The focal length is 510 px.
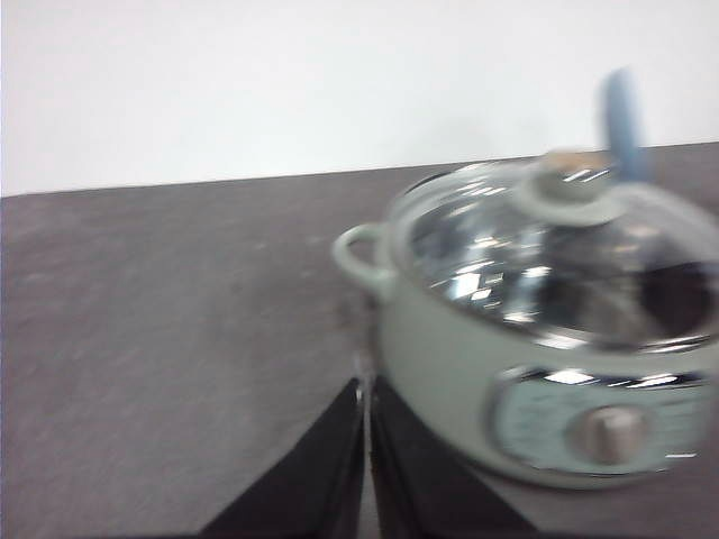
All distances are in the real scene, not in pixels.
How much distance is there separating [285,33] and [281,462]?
0.702m

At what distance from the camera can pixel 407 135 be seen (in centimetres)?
81.0

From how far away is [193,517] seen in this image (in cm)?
33.2

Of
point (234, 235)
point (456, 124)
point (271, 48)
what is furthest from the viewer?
point (456, 124)

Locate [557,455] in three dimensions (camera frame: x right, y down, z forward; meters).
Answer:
(0.106, 0.108, 0.297)

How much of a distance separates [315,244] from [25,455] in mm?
352

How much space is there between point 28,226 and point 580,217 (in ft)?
2.144

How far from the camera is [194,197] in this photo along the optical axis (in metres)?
0.725

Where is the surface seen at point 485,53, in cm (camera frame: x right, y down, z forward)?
(16.7, -32.3, 76.7)

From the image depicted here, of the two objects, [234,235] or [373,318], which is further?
[234,235]

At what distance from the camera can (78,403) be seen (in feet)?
1.342

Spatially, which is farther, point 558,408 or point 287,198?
point 287,198

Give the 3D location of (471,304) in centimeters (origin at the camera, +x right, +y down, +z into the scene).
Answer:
(5.5, 2.1, 29.0)

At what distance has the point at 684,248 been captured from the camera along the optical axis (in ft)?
1.248

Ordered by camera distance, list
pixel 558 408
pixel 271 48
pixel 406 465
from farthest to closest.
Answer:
pixel 271 48
pixel 558 408
pixel 406 465

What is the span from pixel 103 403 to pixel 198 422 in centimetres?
8.3

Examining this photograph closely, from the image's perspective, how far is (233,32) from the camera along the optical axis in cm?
67.0

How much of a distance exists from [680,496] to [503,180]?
0.263 meters

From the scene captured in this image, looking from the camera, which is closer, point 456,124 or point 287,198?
point 287,198

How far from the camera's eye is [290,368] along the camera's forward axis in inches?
17.46

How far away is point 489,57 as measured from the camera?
2.531ft

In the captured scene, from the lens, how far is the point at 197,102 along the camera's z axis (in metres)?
0.709

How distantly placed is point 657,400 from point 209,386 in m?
0.328
